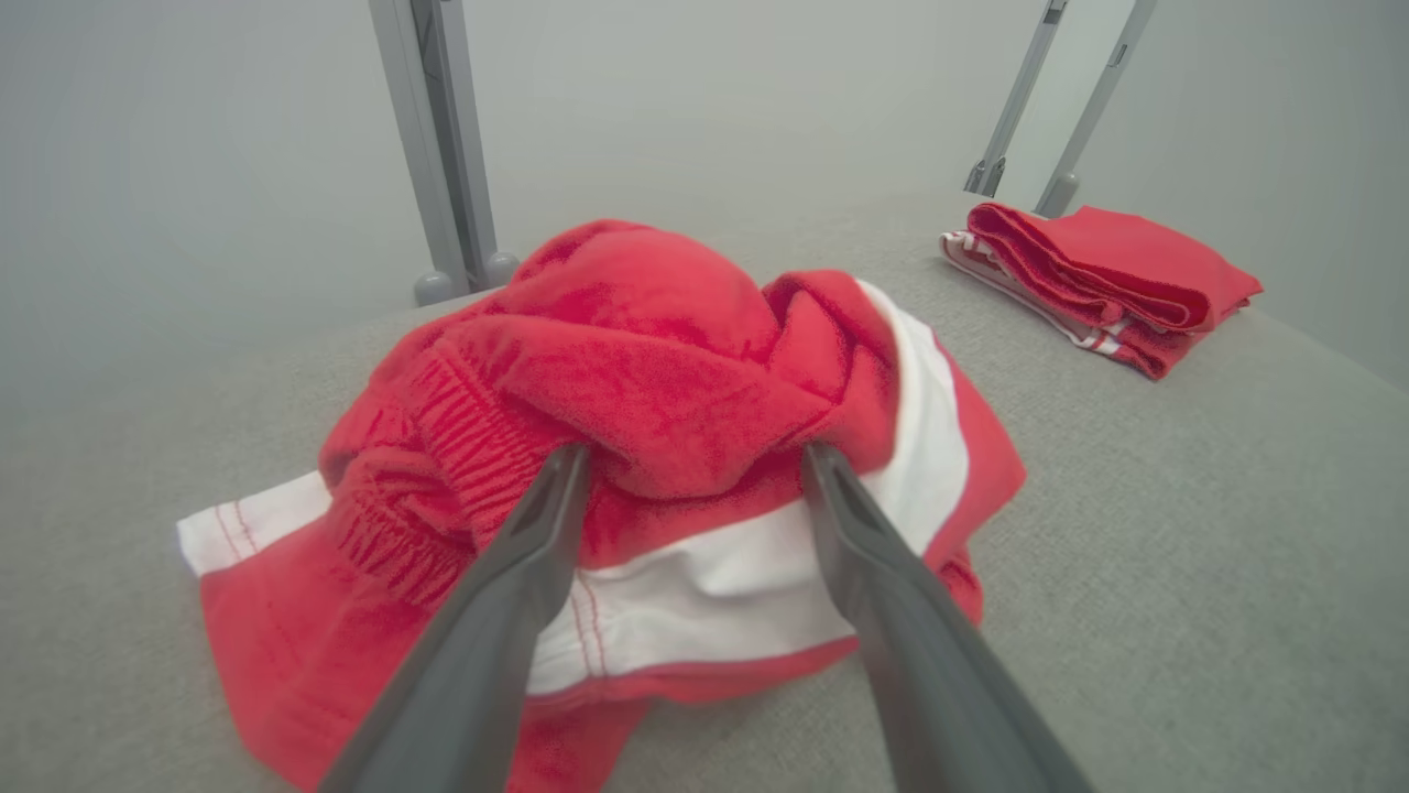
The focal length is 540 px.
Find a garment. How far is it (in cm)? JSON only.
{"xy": [633, 356], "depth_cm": 9.9}
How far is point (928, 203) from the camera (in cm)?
45.2
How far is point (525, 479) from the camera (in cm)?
10.3
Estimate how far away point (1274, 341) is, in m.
0.343
